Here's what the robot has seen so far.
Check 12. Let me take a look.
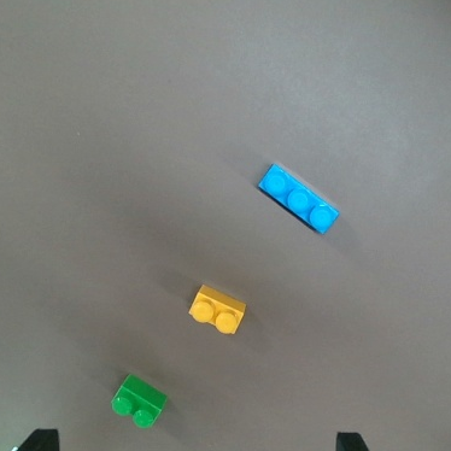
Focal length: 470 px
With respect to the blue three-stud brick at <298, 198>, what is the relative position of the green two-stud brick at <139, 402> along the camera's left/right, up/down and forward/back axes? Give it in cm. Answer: Left by 19.5 cm / down by 25.4 cm / forward by 8.7 cm
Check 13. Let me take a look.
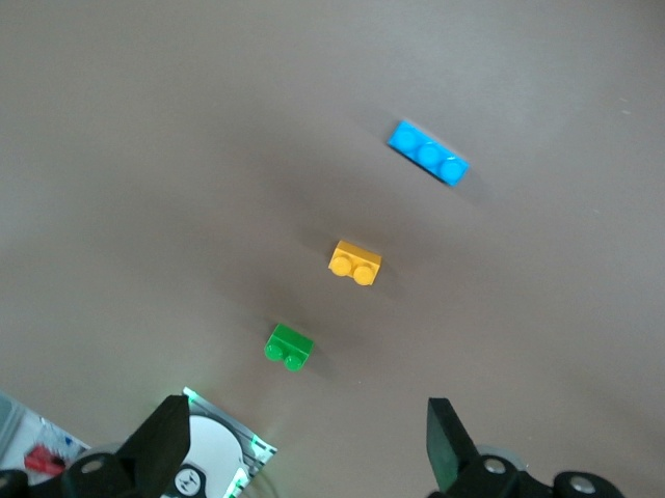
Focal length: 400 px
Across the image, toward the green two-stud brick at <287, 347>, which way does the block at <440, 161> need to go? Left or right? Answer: Left
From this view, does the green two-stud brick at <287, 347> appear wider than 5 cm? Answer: Yes
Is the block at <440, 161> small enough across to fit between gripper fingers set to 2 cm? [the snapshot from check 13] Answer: No
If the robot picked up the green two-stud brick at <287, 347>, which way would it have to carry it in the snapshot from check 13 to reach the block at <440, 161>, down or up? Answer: Up
